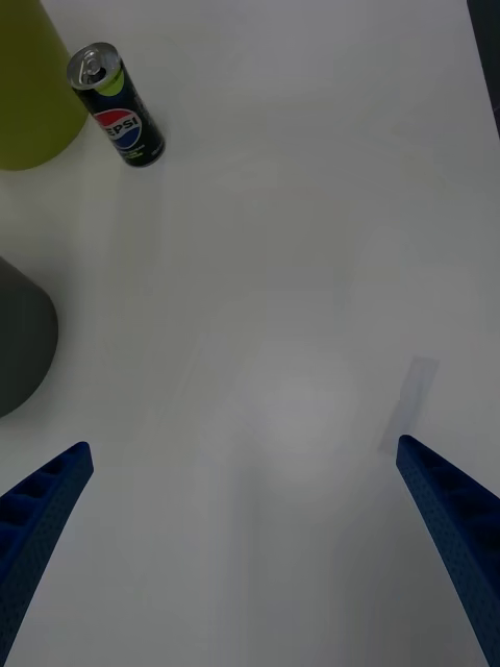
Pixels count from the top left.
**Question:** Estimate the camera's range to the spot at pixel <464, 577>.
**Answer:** about 9.8 centimetres

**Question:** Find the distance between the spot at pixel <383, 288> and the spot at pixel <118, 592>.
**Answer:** about 33.4 centimetres

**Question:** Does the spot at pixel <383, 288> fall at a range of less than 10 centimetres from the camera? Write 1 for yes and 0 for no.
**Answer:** 0

